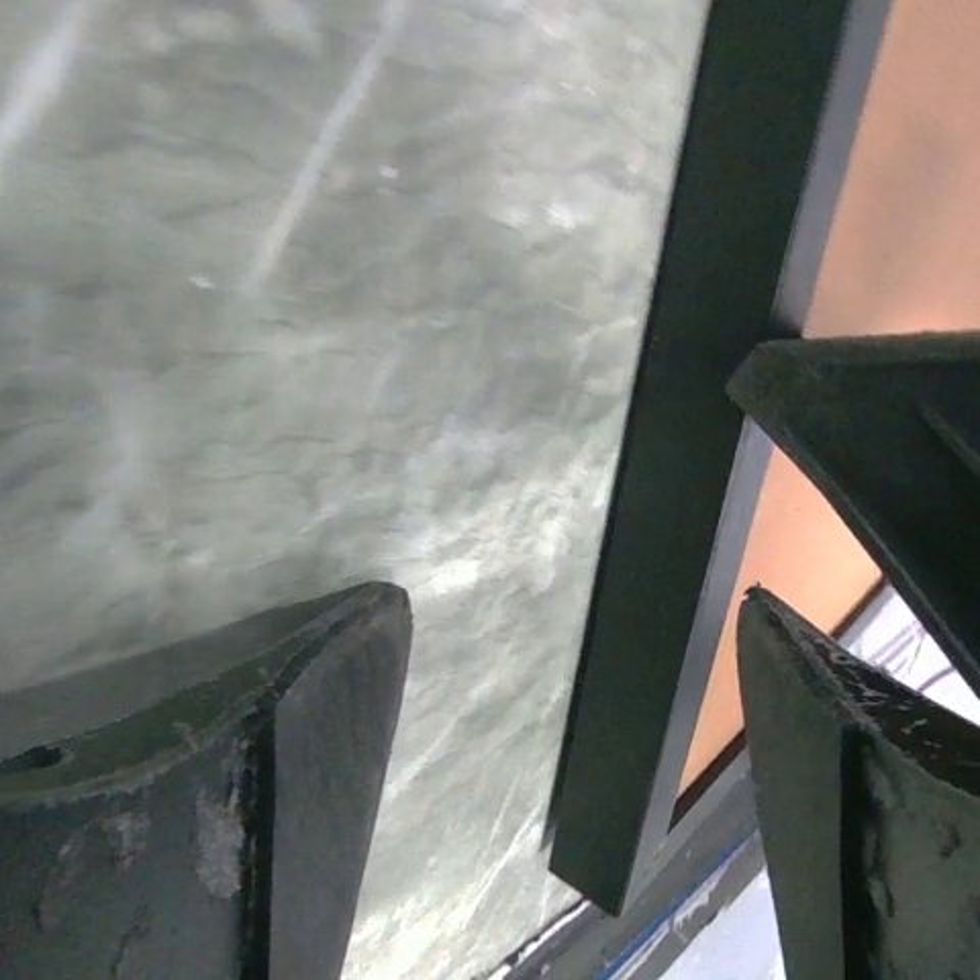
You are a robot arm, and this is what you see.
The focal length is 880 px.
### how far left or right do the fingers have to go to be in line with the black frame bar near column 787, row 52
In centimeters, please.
From here, 3.9 cm to the right.

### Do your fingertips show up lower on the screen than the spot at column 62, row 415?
Yes.

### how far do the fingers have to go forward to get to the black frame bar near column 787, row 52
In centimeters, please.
8.3 cm or so.

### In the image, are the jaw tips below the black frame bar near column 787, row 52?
Yes.

